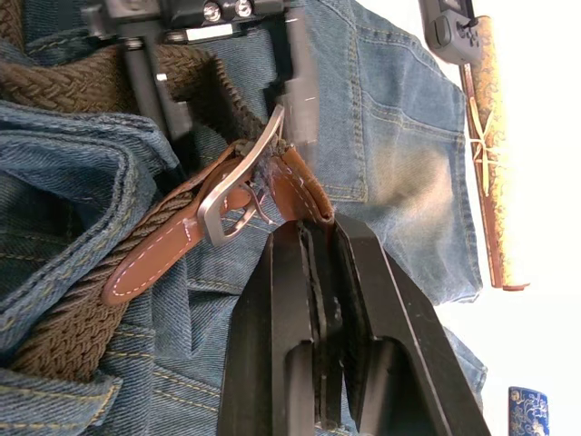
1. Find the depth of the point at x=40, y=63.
~0.125 metres.
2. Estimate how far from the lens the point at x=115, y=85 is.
~0.121 metres.
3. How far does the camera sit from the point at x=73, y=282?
~0.081 metres.
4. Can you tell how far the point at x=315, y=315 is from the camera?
~0.064 metres.
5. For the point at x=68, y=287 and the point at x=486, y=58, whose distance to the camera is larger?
The point at x=486, y=58.
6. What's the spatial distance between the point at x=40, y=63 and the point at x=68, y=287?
~0.090 metres.
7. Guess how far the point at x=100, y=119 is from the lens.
~0.088 metres.
